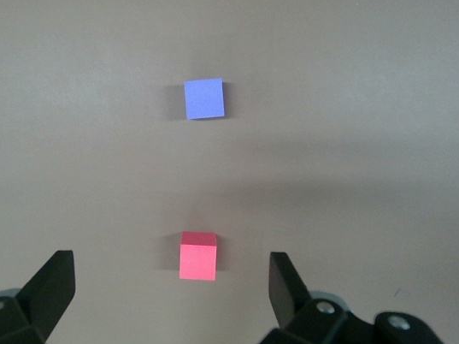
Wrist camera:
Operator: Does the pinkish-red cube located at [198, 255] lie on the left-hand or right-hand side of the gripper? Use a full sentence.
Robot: To grasp the pinkish-red cube located at [198, 255], the jaws have to slide right.
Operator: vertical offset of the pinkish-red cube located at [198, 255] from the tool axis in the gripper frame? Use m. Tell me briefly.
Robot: Go 0.156 m down.
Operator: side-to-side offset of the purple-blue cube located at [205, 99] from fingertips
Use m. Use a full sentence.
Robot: Taken left-right from the claw, the purple-blue cube located at [205, 99] is located 0.031 m right.
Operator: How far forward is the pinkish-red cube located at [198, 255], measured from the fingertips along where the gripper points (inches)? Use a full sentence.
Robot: Depth-wise, along the approach, the pinkish-red cube located at [198, 255] lies in front of the fingers by 15.0 in.
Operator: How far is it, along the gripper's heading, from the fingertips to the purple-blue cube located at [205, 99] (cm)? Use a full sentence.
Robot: Moving straight along its axis, the tool tip reaches the level of the purple-blue cube located at [205, 99] after 37.6 cm.
